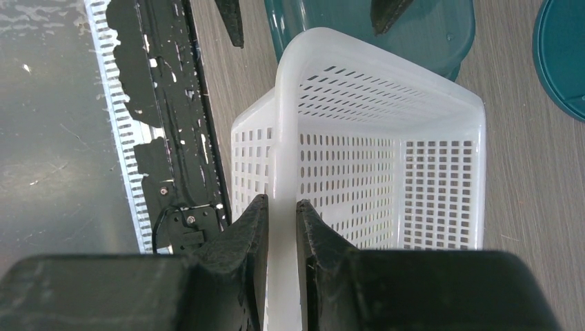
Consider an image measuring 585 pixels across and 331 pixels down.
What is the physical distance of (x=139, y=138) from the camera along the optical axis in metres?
0.406

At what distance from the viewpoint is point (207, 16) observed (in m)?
0.402

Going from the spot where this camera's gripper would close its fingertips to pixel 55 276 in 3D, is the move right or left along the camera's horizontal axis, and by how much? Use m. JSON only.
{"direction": "left", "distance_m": 0.023}

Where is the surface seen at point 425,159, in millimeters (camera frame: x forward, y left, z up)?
(357, -164, 11)

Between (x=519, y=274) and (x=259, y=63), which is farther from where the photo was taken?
(x=259, y=63)

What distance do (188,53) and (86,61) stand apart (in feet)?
0.449

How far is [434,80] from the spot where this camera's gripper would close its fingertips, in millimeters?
176

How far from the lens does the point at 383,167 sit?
1.211ft

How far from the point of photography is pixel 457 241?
326 mm

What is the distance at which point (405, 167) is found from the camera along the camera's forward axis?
0.378 metres

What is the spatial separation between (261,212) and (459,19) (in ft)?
1.115

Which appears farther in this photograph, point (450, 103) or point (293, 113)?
point (450, 103)

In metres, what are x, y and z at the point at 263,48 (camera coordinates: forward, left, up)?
(0.406, 0.035, 0.164)

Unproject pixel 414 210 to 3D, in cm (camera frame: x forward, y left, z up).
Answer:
(36.8, -15.5, -5.1)

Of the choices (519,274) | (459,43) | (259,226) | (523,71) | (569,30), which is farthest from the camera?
(523,71)

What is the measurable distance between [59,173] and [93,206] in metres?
0.064

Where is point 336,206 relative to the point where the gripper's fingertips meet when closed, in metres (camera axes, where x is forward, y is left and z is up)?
(0.157, -0.052, -0.020)

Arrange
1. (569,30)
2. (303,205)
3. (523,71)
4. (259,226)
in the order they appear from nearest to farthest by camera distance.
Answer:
(259,226) < (303,205) < (569,30) < (523,71)

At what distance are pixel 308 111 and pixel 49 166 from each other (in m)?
0.381

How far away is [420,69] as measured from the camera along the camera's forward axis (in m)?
0.224

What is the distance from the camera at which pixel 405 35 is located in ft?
1.068

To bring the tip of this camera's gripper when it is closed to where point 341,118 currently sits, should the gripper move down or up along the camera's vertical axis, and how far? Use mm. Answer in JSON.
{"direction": "up", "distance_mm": 67}

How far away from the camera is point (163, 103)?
1.334 ft

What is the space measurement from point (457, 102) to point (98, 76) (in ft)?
1.430

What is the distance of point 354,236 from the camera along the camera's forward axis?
32.6 cm

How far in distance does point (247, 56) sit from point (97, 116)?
8.63 inches
